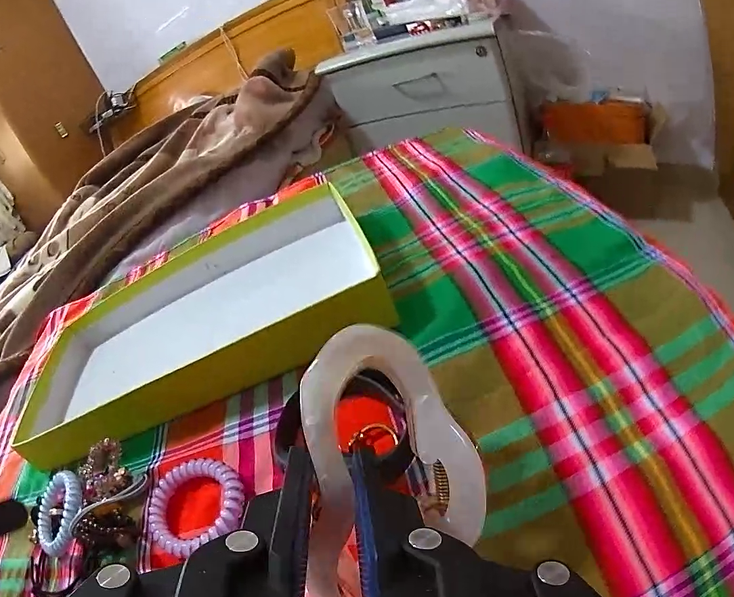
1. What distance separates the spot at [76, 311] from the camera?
41.7 cm
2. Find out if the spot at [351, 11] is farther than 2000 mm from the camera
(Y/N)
N
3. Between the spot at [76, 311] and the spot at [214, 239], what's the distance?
25.3 cm
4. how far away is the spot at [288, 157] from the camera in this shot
82.4 cm
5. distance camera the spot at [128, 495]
15.9 cm
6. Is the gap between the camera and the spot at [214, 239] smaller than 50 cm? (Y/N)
Y
